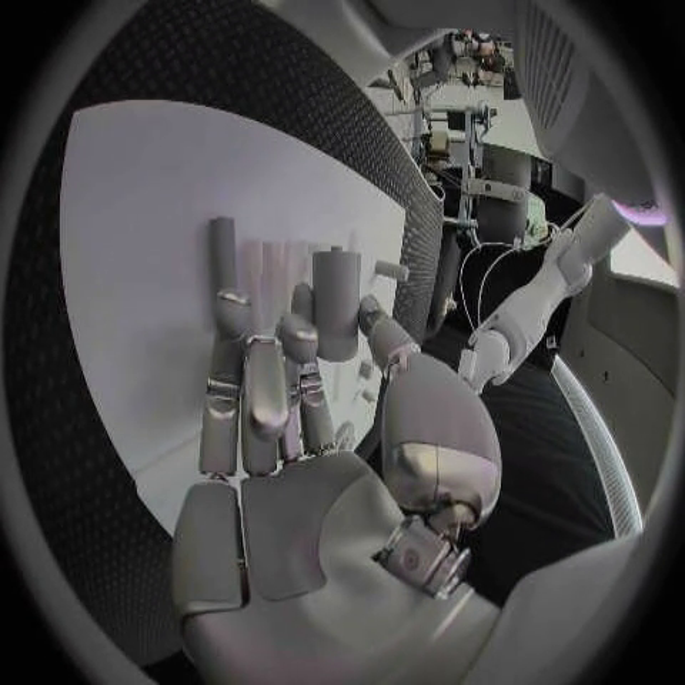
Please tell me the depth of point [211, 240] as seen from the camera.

3.7 inches

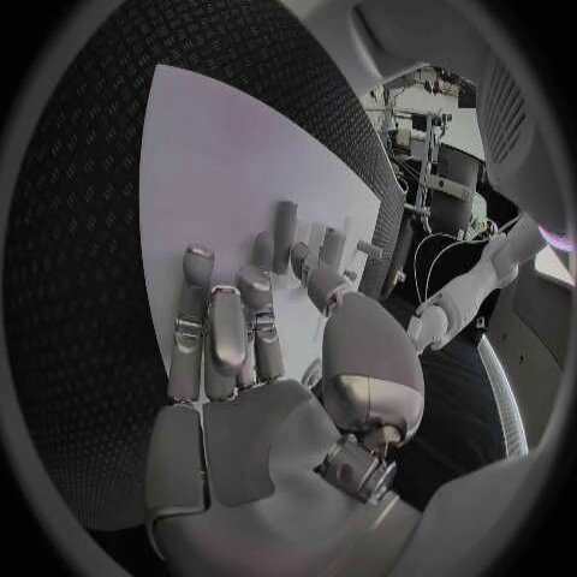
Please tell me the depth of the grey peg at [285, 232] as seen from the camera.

5.0 inches

